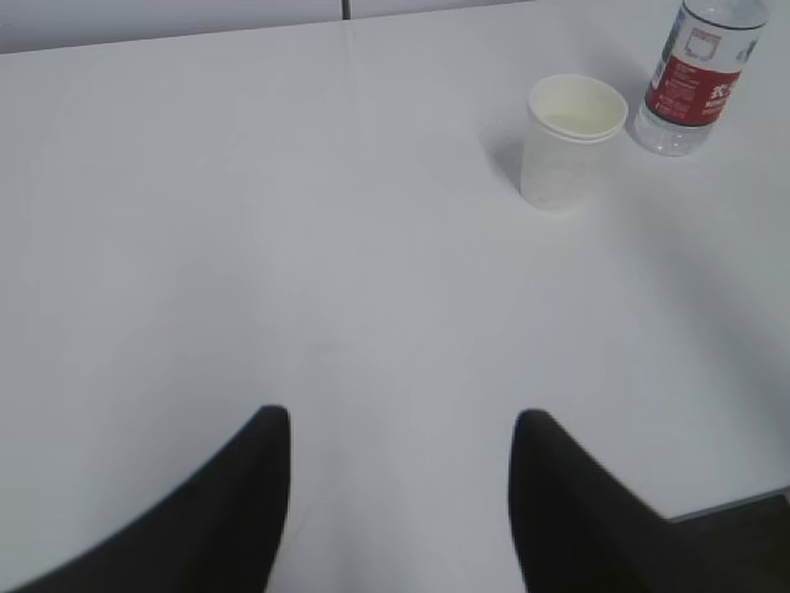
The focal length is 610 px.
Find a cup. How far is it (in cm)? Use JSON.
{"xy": [568, 141], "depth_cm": 42.2}
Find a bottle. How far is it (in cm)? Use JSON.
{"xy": [694, 77], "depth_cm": 47.4}
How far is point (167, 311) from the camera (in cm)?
41.7
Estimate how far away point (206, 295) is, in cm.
42.7
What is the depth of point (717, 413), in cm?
37.5
